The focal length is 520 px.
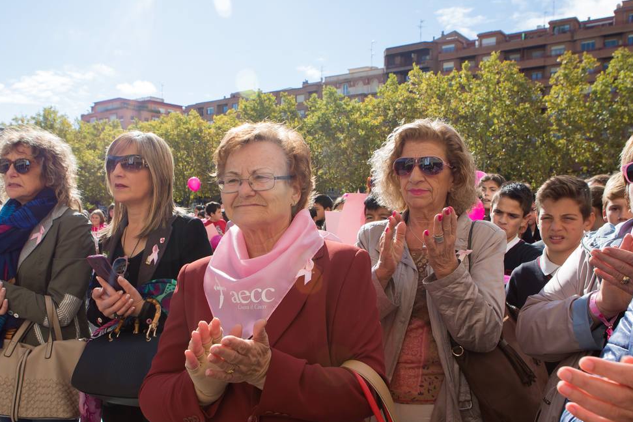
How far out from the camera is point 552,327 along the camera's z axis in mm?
2076

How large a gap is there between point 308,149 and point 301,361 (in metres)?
0.99

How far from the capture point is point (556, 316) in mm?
2087

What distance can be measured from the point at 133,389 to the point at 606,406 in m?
1.87

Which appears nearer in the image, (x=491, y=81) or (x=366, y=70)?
(x=491, y=81)

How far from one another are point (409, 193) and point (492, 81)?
29.0 meters

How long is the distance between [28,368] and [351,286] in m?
1.68

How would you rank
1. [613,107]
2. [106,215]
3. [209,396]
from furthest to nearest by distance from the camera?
[613,107], [106,215], [209,396]

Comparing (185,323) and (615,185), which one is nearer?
(185,323)

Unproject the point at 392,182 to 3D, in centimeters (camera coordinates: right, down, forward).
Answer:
(39, -15, 274)

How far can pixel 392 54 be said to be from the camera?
74.4 m

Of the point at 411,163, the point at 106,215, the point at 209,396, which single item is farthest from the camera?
the point at 106,215

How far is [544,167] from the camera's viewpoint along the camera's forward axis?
26.6 m

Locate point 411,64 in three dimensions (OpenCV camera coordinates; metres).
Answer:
(12.82, -19.86, 72.45)

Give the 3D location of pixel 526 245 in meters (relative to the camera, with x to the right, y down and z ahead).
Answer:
(1.69, 0.28, 4.24)

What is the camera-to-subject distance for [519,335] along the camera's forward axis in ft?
7.31

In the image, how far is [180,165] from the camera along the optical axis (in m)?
41.1

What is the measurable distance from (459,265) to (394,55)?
76120 mm

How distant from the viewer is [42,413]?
92.7 inches

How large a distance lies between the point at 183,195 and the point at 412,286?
1753 inches

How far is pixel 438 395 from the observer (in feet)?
7.20

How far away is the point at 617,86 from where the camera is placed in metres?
29.5

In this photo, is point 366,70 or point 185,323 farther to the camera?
point 366,70
